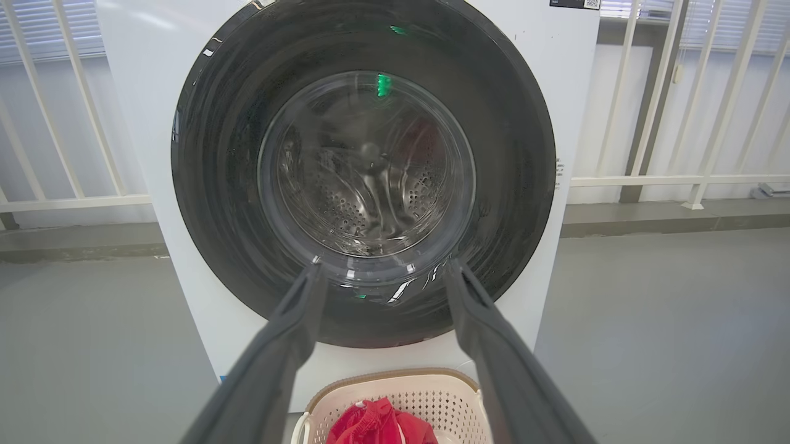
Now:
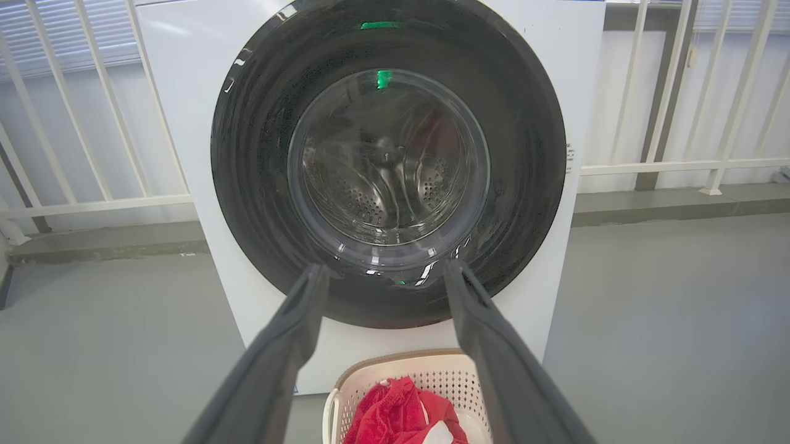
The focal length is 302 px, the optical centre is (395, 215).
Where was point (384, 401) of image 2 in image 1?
[358, 426]
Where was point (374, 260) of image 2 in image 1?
[349, 274]
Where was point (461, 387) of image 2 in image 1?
[442, 408]
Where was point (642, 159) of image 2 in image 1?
[627, 172]
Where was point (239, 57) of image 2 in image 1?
[208, 46]
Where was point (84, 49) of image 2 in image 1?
[57, 38]
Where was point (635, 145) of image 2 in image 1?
[620, 158]
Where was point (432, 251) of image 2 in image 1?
[411, 268]
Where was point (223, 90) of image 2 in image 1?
[189, 82]
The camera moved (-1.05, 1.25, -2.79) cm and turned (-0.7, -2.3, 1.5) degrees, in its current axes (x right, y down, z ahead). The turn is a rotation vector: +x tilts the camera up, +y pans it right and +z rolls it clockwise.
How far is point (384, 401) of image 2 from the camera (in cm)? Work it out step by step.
Same point in image 1: (358, 426)
Lens distortion: small
Without the rotation = (358, 426) rotated by (0.7, 2.3, -1.5) degrees = (376, 421)
Parallax in y = 421 − 401 = 20 px
Pixels from centre = 421 − 215 = 206 px
Depth = (focal length × move down − pixels from centre × move ahead) ÷ parallax = (302 × 1.25 − 206 × (-2.79)) ÷ 20 = (377.5 − (-574.74)) ÷ 20 = 952.24 ÷ 20 = 47.6 cm
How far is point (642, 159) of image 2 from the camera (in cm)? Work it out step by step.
Same point in image 1: (627, 172)
Lens distortion: small
Without the rotation = (627, 172) rotated by (0.7, 2.3, -1.5) degrees = (646, 160)
Parallax in x = 646 − 642 = 4 px, too small to triangulate
Estimated depth ≈ 134.3 cm
